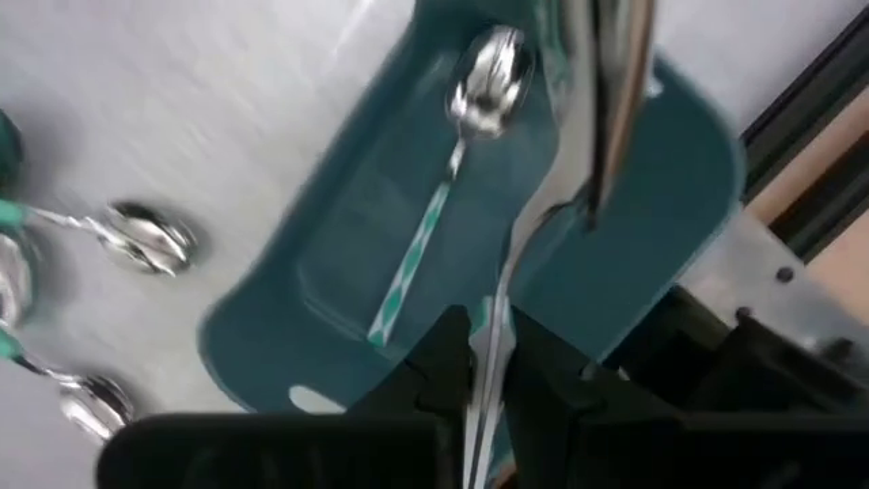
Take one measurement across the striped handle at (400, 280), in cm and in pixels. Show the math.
Physical size ≈ 10.2 cm
Endpoints: (374, 344), (442, 183)
Size in the image = √((442 - 374)² + (344 - 183)²) = 175 px
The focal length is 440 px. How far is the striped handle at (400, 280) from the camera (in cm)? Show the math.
Depth = focal length × physical size / size in the image = 440 × 10.2 / 175 = 25.6 cm
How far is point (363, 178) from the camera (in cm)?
23.3
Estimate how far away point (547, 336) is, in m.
0.09
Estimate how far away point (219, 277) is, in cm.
25.0
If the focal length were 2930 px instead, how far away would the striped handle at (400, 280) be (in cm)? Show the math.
Depth = focal length × physical size / size in the image = 2930 × 10.2 / 175 = 170.8 cm
